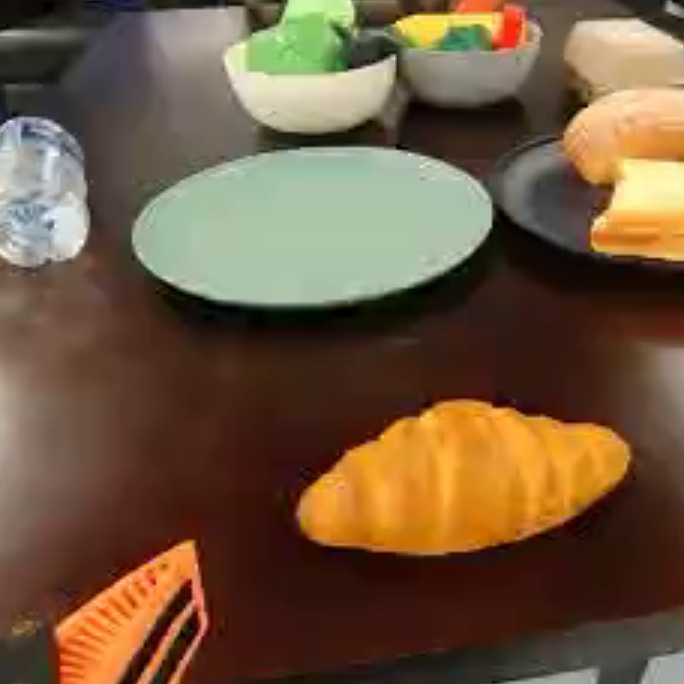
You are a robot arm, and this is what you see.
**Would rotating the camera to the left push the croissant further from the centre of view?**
Yes

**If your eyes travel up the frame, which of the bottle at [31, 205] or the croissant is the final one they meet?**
The bottle

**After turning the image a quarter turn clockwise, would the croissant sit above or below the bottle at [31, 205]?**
Below

